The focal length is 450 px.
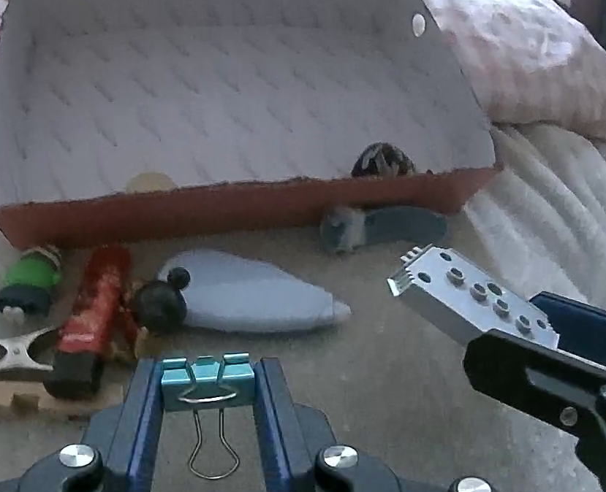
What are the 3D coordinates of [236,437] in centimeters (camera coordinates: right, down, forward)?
(-2.3, 7.1, 15.5)

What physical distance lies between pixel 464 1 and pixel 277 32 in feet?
0.731

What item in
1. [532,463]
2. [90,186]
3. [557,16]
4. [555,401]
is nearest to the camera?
[555,401]

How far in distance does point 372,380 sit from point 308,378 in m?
0.029

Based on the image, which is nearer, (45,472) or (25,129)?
(45,472)

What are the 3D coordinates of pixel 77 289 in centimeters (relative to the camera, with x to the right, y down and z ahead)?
(-10.2, 2.0, 18.6)

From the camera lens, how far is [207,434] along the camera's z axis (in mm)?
153

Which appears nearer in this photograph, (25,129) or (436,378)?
(436,378)

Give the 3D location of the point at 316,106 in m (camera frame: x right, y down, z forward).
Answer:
(0.011, -0.091, 0.285)

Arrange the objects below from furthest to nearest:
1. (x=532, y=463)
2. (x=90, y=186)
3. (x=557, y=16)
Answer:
(x=557, y=16)
(x=90, y=186)
(x=532, y=463)

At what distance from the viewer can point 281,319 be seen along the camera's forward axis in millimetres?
184

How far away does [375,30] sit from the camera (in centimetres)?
33.6

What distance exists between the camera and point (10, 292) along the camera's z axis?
158 mm

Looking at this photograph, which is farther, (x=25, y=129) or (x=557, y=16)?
(x=557, y=16)

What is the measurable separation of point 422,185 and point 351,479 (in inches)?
7.39

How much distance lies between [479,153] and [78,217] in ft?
0.763

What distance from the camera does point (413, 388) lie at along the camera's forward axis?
0.609 ft

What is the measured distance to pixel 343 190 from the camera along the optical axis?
218 mm

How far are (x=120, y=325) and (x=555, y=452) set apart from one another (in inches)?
8.16

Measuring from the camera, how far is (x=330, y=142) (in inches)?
10.84

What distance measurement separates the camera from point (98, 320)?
0.159 m

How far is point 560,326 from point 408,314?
0.081 m

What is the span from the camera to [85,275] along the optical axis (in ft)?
0.595
